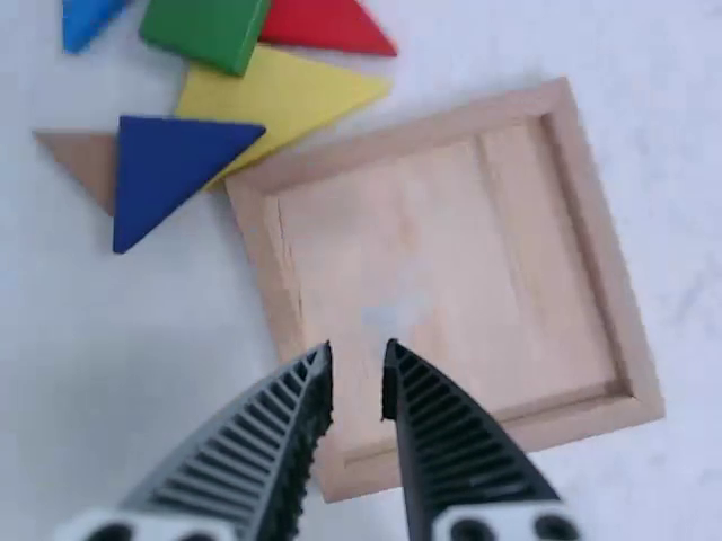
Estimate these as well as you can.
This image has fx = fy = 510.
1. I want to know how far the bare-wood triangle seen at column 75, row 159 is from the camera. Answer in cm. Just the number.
17.8
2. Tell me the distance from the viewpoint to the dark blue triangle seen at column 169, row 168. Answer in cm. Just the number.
17.2
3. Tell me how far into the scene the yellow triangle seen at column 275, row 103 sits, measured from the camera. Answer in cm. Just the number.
17.2
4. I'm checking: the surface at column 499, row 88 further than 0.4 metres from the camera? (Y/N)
N
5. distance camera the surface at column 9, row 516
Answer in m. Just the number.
0.191
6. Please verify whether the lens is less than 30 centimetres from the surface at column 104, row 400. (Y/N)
Y
